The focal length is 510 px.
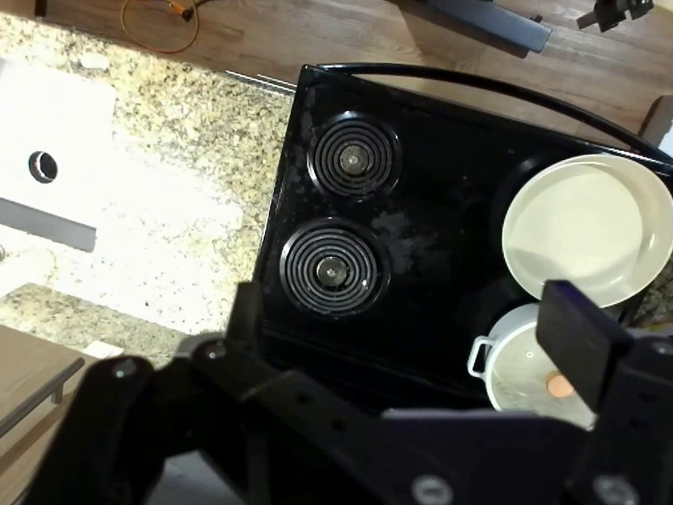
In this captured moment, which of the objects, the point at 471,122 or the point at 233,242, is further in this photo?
the point at 233,242

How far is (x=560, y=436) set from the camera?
0.313 ft

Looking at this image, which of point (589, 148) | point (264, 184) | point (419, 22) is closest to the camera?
point (589, 148)

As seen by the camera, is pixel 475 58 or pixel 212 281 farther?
pixel 475 58

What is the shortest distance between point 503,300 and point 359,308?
28.4 centimetres

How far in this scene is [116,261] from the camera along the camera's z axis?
45.79 inches

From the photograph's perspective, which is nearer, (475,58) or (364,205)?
(364,205)

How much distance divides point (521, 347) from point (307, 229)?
0.46 meters

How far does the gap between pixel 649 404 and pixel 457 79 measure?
0.99 meters

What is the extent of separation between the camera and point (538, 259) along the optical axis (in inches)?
39.30

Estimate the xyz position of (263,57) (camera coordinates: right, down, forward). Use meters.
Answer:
(-0.273, -0.724, 1.894)

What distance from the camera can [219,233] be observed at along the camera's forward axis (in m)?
1.10

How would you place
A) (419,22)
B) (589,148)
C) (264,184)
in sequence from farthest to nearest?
1. (419,22)
2. (264,184)
3. (589,148)

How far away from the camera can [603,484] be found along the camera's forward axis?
0.07m

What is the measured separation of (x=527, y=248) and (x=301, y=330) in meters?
0.48

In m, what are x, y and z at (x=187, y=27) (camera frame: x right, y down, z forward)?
(-0.555, -0.837, 1.888)

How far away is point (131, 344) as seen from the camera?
43.26 inches

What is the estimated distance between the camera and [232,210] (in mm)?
1085

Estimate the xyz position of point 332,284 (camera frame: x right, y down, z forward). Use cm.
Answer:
(-0.9, 6.6, 106.0)

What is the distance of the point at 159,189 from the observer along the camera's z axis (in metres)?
1.10

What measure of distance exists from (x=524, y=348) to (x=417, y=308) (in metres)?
0.22

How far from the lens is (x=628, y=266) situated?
990 mm

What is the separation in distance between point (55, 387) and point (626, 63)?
76.09 inches
